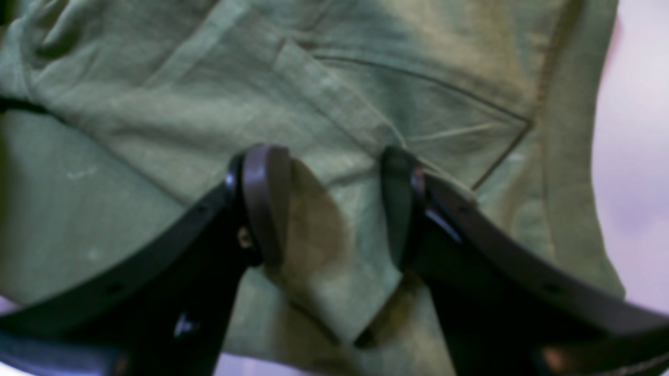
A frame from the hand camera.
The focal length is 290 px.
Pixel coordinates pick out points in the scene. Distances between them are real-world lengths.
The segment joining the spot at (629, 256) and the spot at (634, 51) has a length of 8.1 cm.
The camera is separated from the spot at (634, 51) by 11.2 cm.
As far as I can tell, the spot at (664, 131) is 11.0 cm from the camera.
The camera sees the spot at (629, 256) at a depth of 10.9 cm.
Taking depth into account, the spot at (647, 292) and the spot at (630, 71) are 8.7 cm apart.
